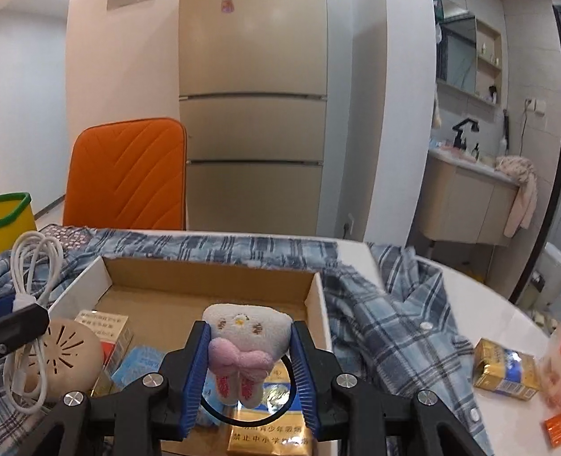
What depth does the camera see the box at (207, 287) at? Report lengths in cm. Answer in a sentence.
Relative to the camera, the box at (207, 287) sits at a depth of 27.0 cm.
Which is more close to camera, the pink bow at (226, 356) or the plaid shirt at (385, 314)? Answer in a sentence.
In this photo, of the pink bow at (226, 356) and the plaid shirt at (385, 314), the one closer to the camera is the pink bow.
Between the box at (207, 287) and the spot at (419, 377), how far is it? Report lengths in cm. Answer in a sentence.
The spot at (419, 377) and the box at (207, 287) are 21.6 cm apart.
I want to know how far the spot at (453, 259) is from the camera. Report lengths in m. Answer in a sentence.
From where the picture was taken, the spot at (453, 259) is about 1.807 m away.
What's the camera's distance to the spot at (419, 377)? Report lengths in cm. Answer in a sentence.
The distance from the camera to the spot at (419, 377) is 16.2 cm.
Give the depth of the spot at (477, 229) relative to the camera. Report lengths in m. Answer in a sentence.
The camera is separated from the spot at (477, 229) by 1.225 m.
